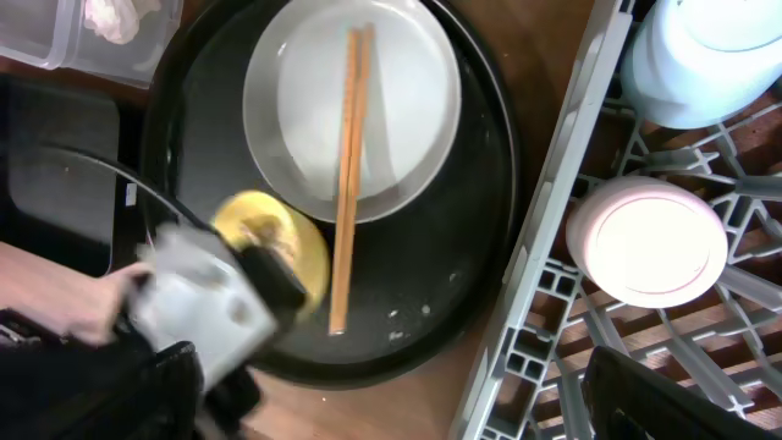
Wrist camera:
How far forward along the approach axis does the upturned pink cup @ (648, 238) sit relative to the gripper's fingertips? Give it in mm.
Looks like 88 millimeters.
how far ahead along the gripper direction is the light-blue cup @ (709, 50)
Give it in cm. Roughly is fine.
Estimated 11 centimeters.
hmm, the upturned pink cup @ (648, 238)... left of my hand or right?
From what I can see, right.
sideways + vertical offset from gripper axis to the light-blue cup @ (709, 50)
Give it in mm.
Go 134 millimeters to the right and 67 millimeters up.
